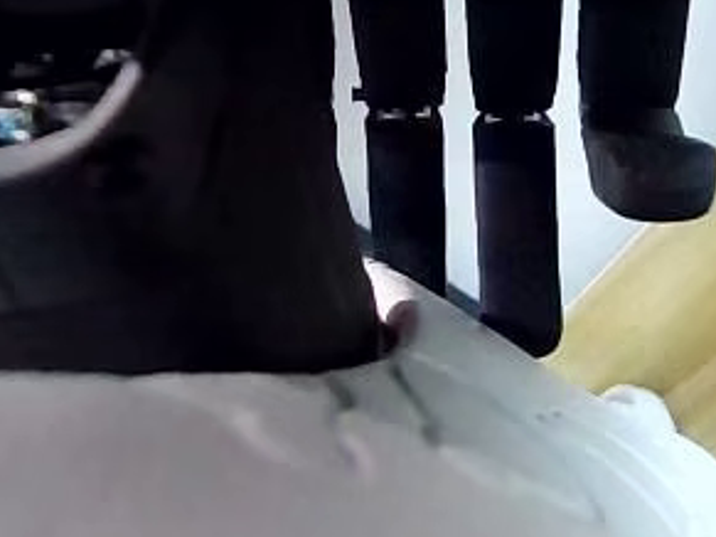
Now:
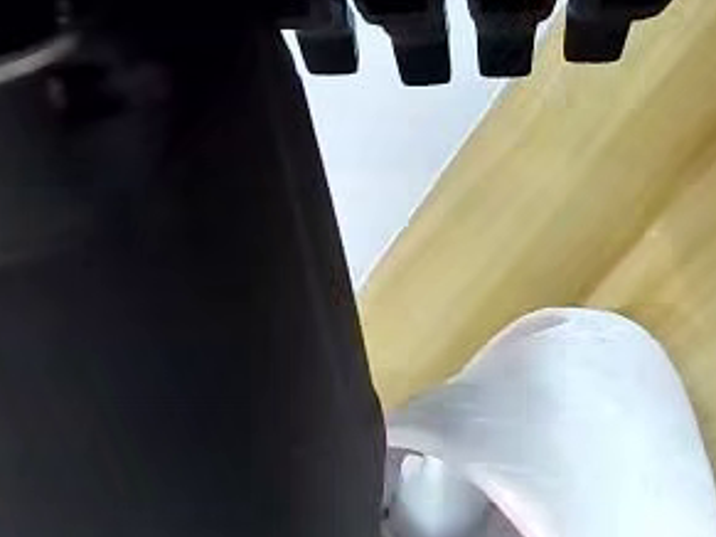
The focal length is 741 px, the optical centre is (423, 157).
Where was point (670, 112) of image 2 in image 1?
out of view
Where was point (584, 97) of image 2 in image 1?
out of view
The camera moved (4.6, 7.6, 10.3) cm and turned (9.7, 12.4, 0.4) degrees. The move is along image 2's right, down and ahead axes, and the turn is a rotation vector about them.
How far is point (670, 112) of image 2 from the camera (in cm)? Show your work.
In image 1: out of view, so can't triangulate
Depth by eye ≈ 21.0 cm
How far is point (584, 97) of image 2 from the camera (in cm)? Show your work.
In image 1: out of view, so can't triangulate
Depth by eye ≈ 21.3 cm
